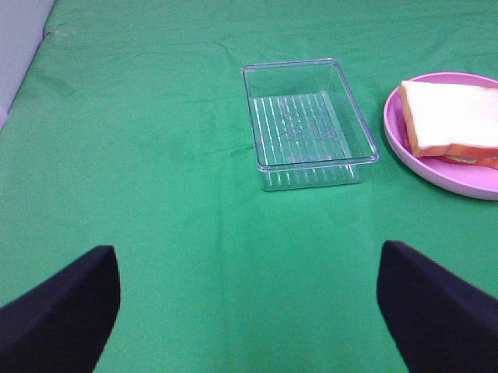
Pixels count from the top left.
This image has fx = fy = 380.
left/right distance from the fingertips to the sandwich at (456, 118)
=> 25.1 centimetres to the right, approximately.
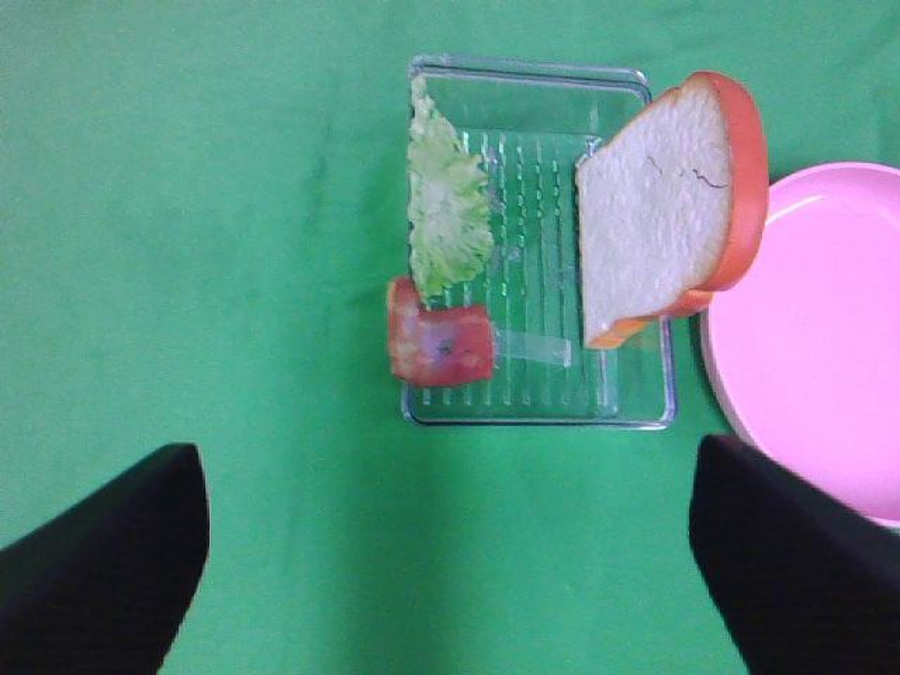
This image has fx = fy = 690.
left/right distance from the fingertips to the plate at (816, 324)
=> 22.3 centimetres to the right, approximately.
